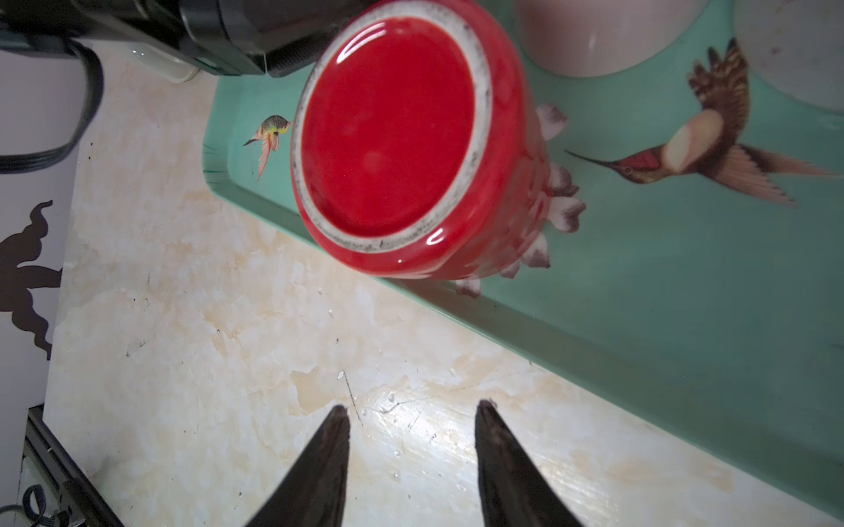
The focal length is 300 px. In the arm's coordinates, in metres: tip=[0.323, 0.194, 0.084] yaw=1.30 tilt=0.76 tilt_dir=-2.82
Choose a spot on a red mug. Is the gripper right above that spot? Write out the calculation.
Red mug: at (429, 182)
Going straight down, the gripper lands at: (477, 372)
Gap right in the picture ≈ 0.012 m (measured parallel to the ground, though from here the point appears left of the landing spot)
Gap up in the picture ≈ 0.068 m
Picture right, in the arm's axes = (cos(yaw), sin(yaw)) = (cos(1.30), sin(1.30)) = (0.267, 0.964)
Picture up, in the arm's axes = (-sin(yaw), cos(yaw)) = (-0.964, 0.267)
Move = gap right × picture right + gap up × picture up = 0.012 × (0.267, 0.964) + 0.068 × (-0.964, 0.267) = (-0.062, 0.030) m
New position = tip + move = (0.323, 0.194) + (-0.062, 0.030) = (0.261, 0.224) m
Distance to move = √((-0.062)² + 0.030²) = 0.069 m
Lined up (within 0.02 m)? 0.069 ≥ 0.02, so no
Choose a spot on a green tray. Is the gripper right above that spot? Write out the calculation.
Green tray: at (684, 306)
Going straight down, the gripper lands at: (477, 372)
Gap right in the picture ≈ 0.088 m
Gap up in the picture ≈ 0.034 m
Picture right, in the arm's axes = (cos(yaw), sin(yaw)) = (cos(1.30), sin(1.30)) = (0.267, 0.964)
Picture up, in the arm's axes = (-sin(yaw), cos(yaw)) = (-0.964, 0.267)
Move = gap right × picture right + gap up × picture up = 0.088 × (0.267, 0.964) + 0.034 × (-0.964, 0.267) = (-0.009, 0.094) m
New position = tip + move = (0.323, 0.194) + (-0.009, 0.094) = (0.314, 0.288) m
Distance to move = √((-0.009)² + 0.094²) = 0.094 m
Lined up (within 0.02 m)? 0.094 ≥ 0.02, so no
